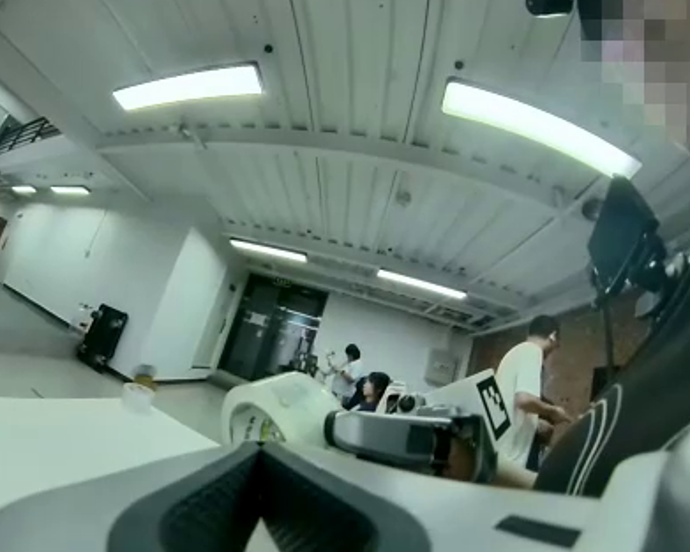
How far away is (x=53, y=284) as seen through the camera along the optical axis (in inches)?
89.58

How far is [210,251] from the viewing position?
126.76 inches

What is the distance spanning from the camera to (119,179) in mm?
2555

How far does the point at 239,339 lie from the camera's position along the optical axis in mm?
3616

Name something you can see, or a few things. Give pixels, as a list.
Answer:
- tape [274, 410]

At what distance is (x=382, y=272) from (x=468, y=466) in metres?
2.966

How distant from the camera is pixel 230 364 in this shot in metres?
3.497

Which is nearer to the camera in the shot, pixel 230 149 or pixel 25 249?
pixel 230 149

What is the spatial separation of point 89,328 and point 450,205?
150.68 inches

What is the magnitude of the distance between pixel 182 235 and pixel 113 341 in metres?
1.486

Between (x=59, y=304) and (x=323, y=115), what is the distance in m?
3.905

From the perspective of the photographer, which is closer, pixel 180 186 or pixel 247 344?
pixel 180 186

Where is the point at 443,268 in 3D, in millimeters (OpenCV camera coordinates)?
(1190, -96, 3305)

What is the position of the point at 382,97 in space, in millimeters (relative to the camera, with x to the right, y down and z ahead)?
(264, -1044, 1501)

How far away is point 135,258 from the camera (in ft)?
8.302

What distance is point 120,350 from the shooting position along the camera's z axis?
2.184 metres

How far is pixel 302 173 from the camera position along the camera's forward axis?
7.549 ft

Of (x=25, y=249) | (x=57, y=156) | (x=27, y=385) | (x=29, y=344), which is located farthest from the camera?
(x=25, y=249)
